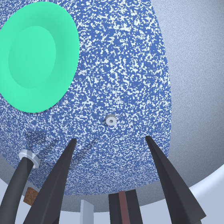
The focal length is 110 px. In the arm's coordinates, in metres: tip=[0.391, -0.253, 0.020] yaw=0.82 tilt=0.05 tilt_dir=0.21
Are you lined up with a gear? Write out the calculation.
Gear: pixel (111, 117)
Spot straight below the gripper: (107, 104)
Gap right in the image ≈ 0.005 m
Gap up in the image ≈ -0.026 m
Image right, in the arm's axes = (cos(yaw), sin(yaw)) = (cos(0.82), sin(0.82)) = (0.682, 0.731)
Image up, in the arm's axes = (-sin(yaw), cos(yaw)) = (-0.731, 0.682)
Move = gap right × image right + gap up × image up = 0.005 × (0.682, 0.731) + (-0.026) × (-0.731, 0.682) = (0.022, -0.014) m
Target = tip + move = (0.391, -0.253) + (0.022, -0.014) = (0.413, -0.267) m
Length of the move = √(0.022² + (-0.014)²) = 0.026 m
Lined up (within 0.02 m)? 0.026 ≥ 0.02, so no
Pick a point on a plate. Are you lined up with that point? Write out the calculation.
Plate: pixel (37, 56)
Spot straight below the gripper: (107, 104)
Gap right in the image ≈ -0.140 m
Gap up in the image ≈ 0.117 m
Image right, in the arm's axes = (cos(yaw), sin(yaw)) = (cos(0.82), sin(0.82)) = (0.682, 0.731)
Image up, in the arm's axes = (-sin(yaw), cos(yaw)) = (-0.731, 0.682)
Move = gap right × image right + gap up × image up = -0.140 × (0.682, 0.731) + 0.117 × (-0.731, 0.682) = (-0.181, -0.023) m
Target = tip + move = (0.391, -0.253) + (-0.181, -0.023) = (0.210, -0.276) m
Length of the move = √((-0.181)² + (-0.023)²) = 0.182 m
Lined up (within 0.02 m)? 0.182 ≥ 0.02, so no
